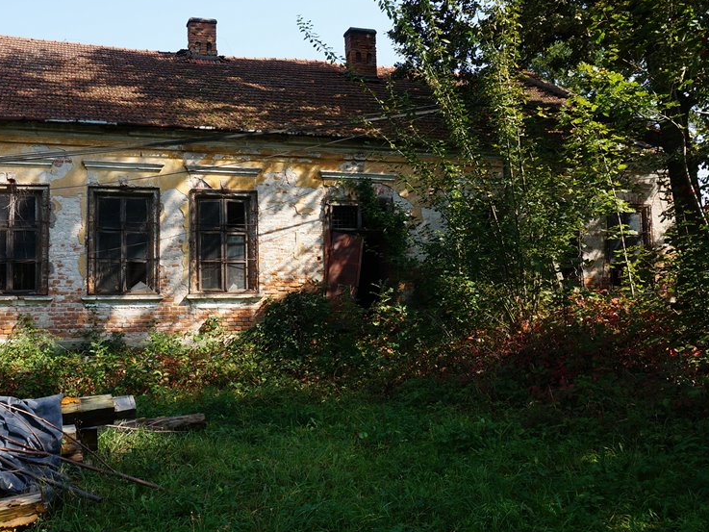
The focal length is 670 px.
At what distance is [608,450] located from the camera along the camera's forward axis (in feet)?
19.6

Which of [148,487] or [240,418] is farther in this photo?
[240,418]

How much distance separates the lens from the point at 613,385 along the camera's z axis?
7412mm

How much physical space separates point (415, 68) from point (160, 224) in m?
5.17

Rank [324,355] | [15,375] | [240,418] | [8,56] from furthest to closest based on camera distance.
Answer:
[8,56]
[324,355]
[15,375]
[240,418]

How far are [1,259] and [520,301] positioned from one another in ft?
27.2

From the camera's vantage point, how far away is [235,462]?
5.74 m

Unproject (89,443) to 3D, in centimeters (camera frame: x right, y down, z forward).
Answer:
(-236, 158, 580)

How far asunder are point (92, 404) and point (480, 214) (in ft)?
19.1

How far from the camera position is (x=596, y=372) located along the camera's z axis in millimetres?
8008

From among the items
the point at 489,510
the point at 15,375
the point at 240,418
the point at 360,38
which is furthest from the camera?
the point at 360,38

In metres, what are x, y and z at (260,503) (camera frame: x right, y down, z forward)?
(-0.67, 1.68, 4.73)

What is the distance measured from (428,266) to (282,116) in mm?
4540

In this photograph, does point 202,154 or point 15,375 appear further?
point 202,154

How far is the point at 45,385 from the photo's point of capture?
898 cm

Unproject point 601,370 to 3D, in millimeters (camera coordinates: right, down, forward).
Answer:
(2780, 1185, 7989)

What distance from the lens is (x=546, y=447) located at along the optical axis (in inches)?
242

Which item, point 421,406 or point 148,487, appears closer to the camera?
point 148,487

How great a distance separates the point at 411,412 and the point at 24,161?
25.4ft

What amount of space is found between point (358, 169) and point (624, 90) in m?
5.43

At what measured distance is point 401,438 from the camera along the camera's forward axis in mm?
6641

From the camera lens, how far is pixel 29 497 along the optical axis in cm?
441

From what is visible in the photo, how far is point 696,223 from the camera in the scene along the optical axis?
853cm
